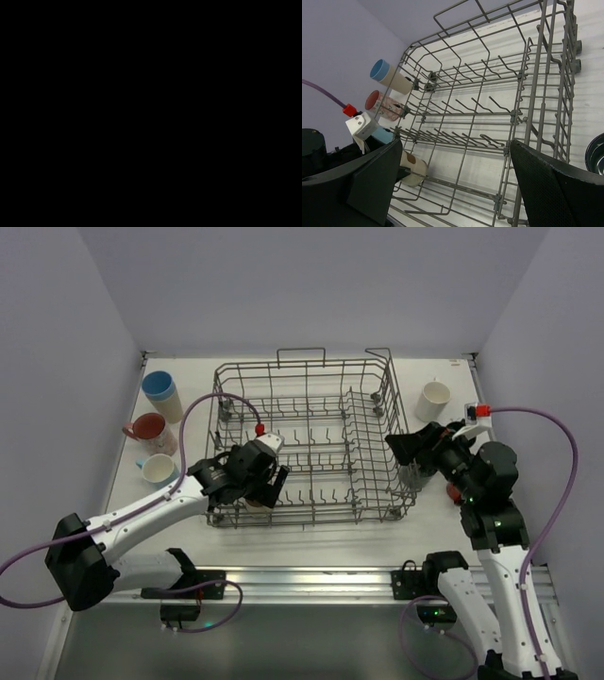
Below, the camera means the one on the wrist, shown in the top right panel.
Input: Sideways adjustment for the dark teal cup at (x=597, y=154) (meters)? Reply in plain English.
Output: The TCP must translate sideways to align with the dark teal cup at (x=597, y=154), by 0.234m to the right.
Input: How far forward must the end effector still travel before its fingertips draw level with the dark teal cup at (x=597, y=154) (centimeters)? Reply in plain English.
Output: Looking down the gripper's axis, the fingertips are behind the dark teal cup at (x=597, y=154) by 6.4cm.
